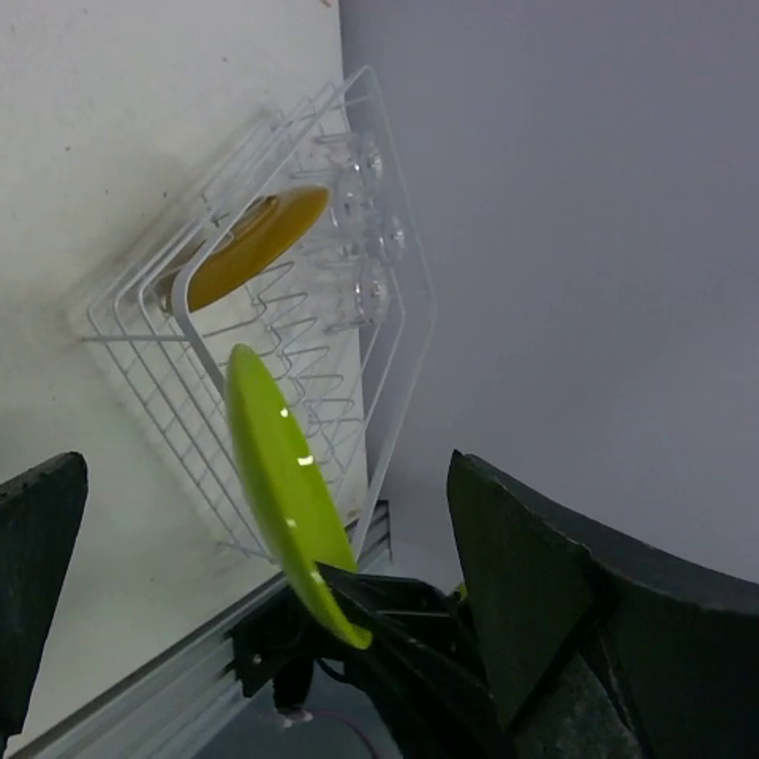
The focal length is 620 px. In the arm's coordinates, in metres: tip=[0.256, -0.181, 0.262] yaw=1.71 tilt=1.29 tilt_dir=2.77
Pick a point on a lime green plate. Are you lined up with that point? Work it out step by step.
Lime green plate: at (299, 538)
Spot straight below the gripper: left of the picture
Error right in the picture ≈ 0.117 m
Error up in the picture ≈ -0.024 m
Picture right, in the arm's axes = (cos(yaw), sin(yaw)) = (cos(1.71), sin(1.71)) = (-0.139, 0.990)
Picture up, in the arm's axes = (-sin(yaw), cos(yaw)) = (-0.990, -0.139)
Move = error right × picture right + error up × picture up = 0.117 × (-0.139, 0.990) + (-0.024) × (-0.990, -0.139) = (0.007, 0.119) m
Target = tip + move = (0.256, -0.181) + (0.007, 0.119) = (0.263, -0.062) m
Length of the move = √(0.007² + 0.119²) = 0.119 m
Lined up (within 0.02 m)? 0.119 ≥ 0.02, so no
